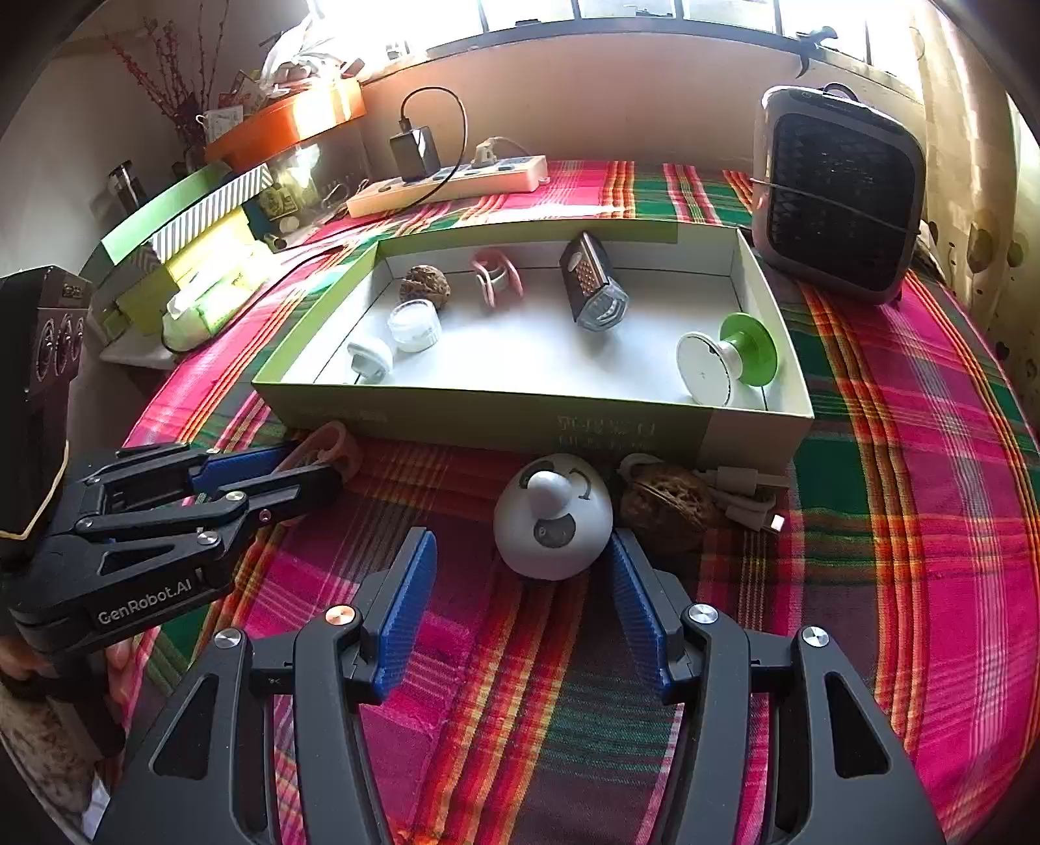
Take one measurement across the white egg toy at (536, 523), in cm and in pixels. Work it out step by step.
Actual span ≈ 3.5 cm
Edges: (495, 537), (609, 499)
Span in pixels = √((609 - 495)² + (537 - 499)²) = 120 px
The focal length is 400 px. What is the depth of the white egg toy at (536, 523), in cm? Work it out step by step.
Depth = focal length × actual span / span in pixels = 400 × 3.5 / 120 = 11.7 cm
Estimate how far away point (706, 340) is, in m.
0.13
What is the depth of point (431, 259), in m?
0.25
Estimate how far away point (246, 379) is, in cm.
24.2
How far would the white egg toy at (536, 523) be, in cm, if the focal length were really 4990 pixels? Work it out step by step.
Depth = focal length × actual span / span in pixels = 4990 × 3.5 / 120 = 145.5 cm
